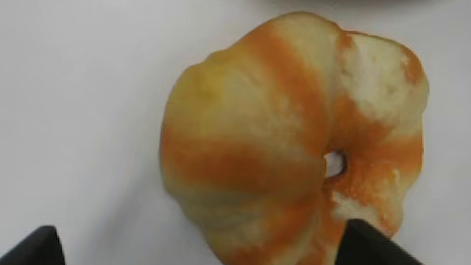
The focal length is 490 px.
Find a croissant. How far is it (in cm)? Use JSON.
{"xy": [287, 150], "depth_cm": 13.2}
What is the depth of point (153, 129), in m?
0.184
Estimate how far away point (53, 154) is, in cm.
18.9
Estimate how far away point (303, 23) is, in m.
0.146
